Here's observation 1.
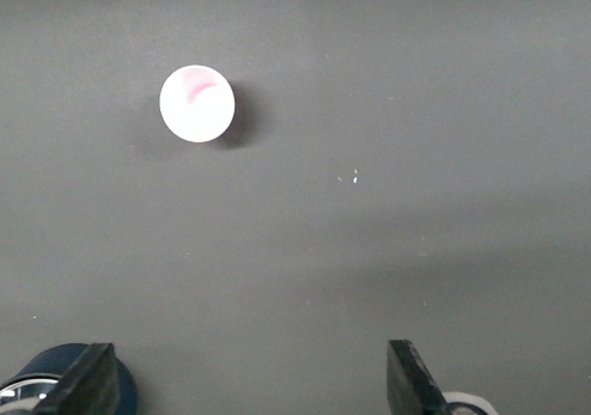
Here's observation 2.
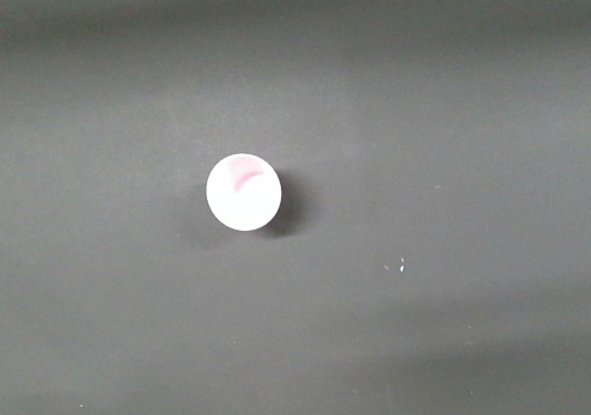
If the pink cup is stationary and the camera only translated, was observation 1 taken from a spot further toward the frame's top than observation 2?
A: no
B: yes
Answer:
A
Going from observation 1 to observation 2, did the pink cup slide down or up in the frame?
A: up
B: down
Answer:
B
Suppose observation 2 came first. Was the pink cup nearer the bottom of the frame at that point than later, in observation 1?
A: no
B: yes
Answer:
B
